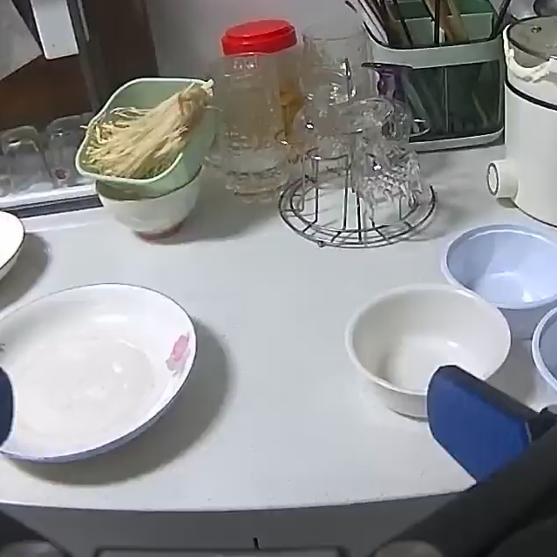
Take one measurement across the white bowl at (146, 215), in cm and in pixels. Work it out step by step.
Physical size: about 9.0 cm
Opposite edges: (111, 212), (195, 202)
Size in the image = sqrt((195 - 111)^2 + (212 - 202)^2) = 85 px
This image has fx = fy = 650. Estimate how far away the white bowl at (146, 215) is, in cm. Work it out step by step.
Depth = focal length * physical size / size in the image = 650 * 9.0 / 85 = 68.8 cm
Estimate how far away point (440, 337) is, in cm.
48.3
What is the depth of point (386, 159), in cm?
59.5
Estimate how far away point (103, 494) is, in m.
0.419
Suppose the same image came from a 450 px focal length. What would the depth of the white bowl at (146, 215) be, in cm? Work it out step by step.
Depth = focal length * physical size / size in the image = 450 * 9.0 / 85 = 47.6 cm
